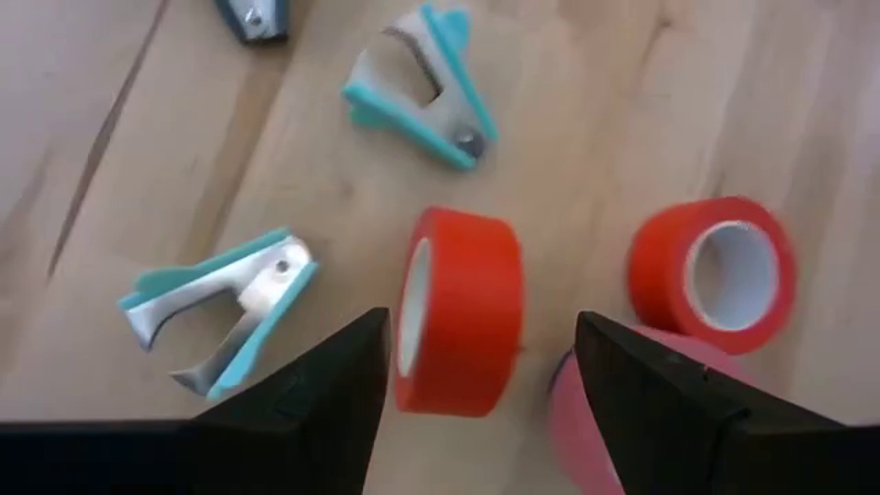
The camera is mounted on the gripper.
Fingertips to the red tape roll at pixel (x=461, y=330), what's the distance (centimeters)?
0.7
